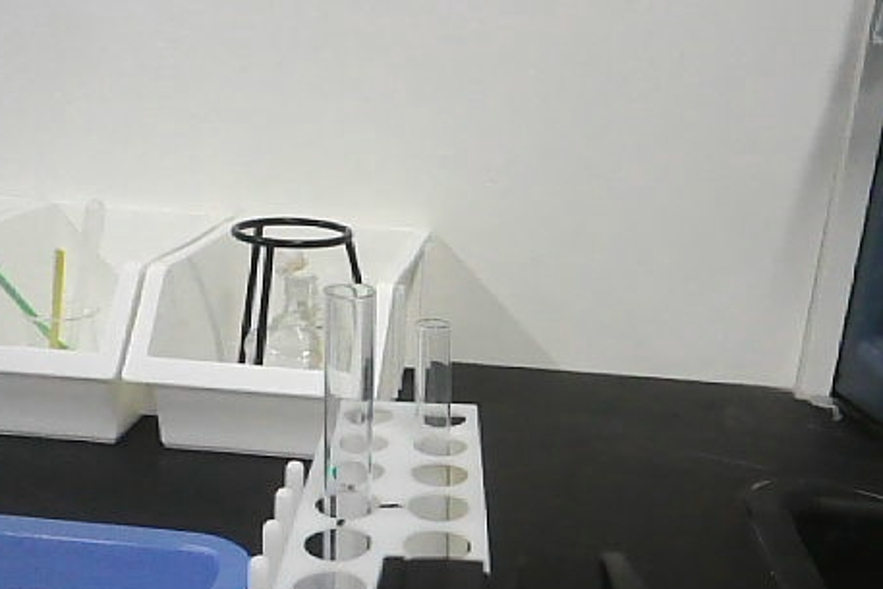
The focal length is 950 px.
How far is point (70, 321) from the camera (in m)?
0.67
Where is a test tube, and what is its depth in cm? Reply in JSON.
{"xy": [350, 304], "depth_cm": 31.8}
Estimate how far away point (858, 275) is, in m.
0.75
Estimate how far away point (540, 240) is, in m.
0.78
